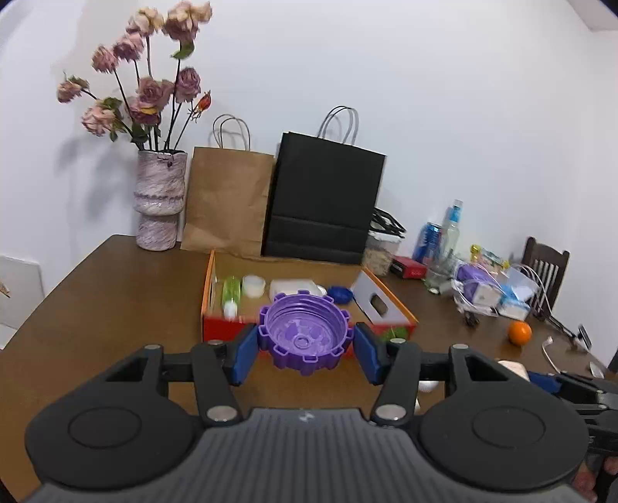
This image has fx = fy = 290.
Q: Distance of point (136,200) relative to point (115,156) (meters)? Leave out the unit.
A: 0.192
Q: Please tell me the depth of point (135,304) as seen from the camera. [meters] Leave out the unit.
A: 0.423
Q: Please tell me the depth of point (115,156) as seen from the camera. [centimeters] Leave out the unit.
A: 62.0
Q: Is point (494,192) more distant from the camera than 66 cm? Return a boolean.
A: True
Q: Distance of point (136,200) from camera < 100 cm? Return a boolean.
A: True
